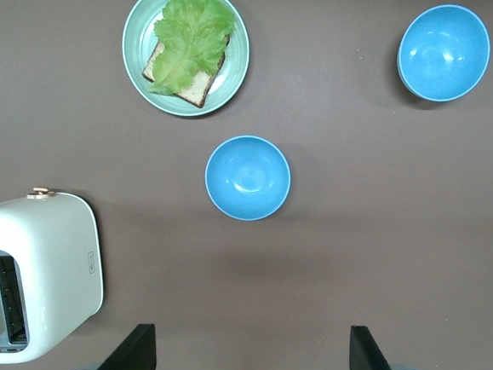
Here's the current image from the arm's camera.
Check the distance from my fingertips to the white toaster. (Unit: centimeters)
43
